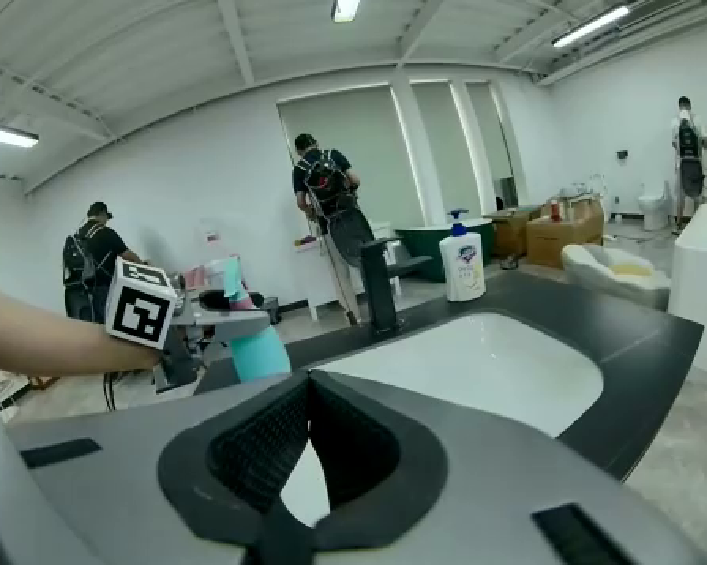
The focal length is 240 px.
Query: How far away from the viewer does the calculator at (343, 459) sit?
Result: I don't see the calculator anywhere in the frame.
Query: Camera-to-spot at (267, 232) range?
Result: 258 cm
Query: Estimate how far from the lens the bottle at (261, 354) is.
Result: 30 cm
